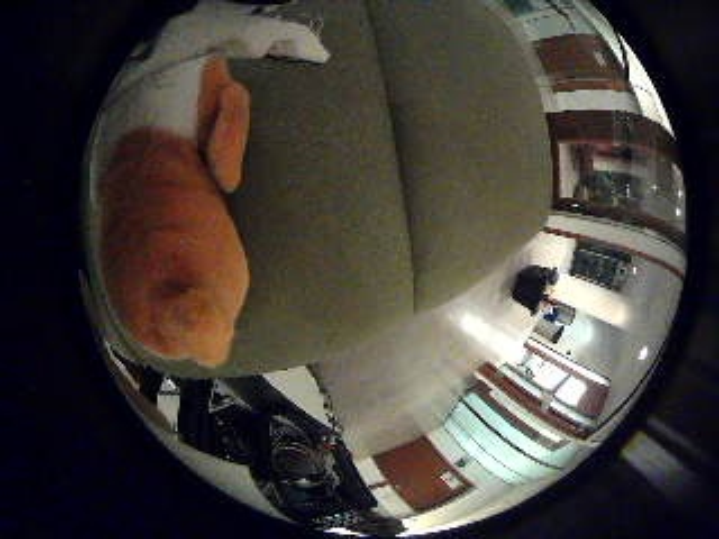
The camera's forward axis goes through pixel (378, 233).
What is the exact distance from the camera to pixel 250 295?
0.369 ft

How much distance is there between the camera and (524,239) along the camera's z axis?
0.300 meters

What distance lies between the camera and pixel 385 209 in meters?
0.148

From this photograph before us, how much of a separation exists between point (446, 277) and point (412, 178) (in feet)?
0.427

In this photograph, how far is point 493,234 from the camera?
0.230 metres

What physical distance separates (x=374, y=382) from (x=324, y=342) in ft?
3.621

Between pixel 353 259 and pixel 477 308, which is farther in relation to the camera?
pixel 477 308

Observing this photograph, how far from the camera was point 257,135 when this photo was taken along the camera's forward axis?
9.3 centimetres

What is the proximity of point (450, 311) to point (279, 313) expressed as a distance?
106.3cm

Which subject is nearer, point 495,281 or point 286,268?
point 286,268

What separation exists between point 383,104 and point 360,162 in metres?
0.058

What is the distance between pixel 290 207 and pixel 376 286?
10.5 centimetres

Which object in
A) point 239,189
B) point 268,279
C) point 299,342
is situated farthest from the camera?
point 299,342

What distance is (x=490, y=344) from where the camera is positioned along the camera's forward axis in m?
1.465

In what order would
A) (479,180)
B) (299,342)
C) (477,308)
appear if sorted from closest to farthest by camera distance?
(299,342), (479,180), (477,308)

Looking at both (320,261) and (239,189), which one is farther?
(320,261)

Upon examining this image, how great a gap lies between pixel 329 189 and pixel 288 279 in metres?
0.080

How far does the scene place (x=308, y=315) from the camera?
0.137 metres

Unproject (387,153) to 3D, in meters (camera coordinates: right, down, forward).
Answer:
(0.005, -0.064, 0.138)

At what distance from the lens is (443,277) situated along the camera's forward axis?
0.654 feet

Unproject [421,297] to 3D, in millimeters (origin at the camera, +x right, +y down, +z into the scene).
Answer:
(48, 83, 191)

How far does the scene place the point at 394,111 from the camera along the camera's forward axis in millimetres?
133

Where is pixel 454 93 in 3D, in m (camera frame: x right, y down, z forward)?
(0.087, -0.160, 0.154)
